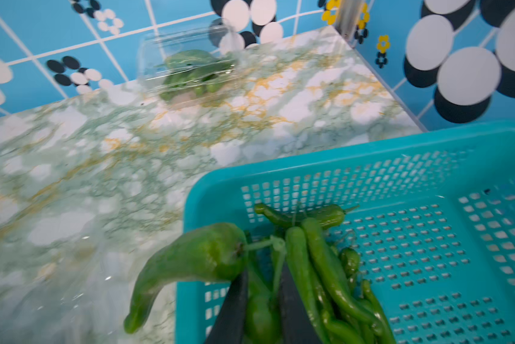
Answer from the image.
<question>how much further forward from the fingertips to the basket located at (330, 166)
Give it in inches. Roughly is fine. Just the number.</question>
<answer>4</answer>
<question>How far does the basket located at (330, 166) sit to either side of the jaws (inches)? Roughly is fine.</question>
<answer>right by 3</answer>
